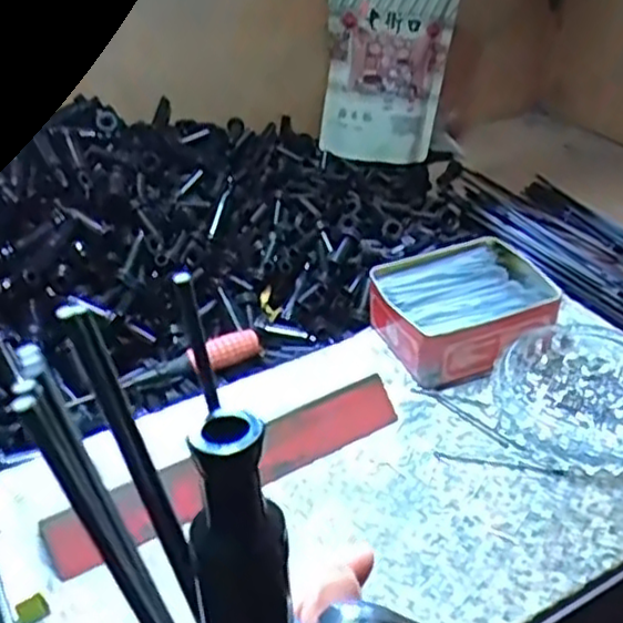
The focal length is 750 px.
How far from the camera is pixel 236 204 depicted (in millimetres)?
719

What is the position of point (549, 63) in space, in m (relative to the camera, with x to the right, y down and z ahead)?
(0.313, -0.326, 0.980)

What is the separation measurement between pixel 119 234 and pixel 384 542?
0.356 meters

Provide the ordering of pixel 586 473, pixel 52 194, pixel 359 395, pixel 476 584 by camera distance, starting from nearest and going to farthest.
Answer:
pixel 476 584
pixel 586 473
pixel 359 395
pixel 52 194

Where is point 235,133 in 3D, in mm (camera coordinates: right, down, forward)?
(-80, -189, 808)

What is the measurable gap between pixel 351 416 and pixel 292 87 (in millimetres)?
477

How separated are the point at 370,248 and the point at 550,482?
0.260 metres

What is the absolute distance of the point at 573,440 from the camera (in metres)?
0.472

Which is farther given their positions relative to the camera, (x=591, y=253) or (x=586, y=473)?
(x=591, y=253)

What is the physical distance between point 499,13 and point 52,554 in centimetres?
86.5

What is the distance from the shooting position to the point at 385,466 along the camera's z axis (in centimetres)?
48.3

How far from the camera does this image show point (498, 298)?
1.912 feet

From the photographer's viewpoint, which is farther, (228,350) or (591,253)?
(591,253)

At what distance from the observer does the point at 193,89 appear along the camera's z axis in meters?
0.805

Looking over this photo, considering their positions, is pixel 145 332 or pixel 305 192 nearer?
pixel 145 332

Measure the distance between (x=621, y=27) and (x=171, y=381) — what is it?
0.603 meters

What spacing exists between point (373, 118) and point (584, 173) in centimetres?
34.3

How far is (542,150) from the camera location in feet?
3.434

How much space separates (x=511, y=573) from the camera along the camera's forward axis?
412 mm

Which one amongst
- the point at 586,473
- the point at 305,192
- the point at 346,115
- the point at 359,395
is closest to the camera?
the point at 586,473

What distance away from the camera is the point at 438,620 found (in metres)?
0.394

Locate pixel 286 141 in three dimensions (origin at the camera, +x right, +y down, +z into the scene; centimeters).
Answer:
(-2.7, -18.9, 84.2)

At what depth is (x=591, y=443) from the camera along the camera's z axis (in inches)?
18.40
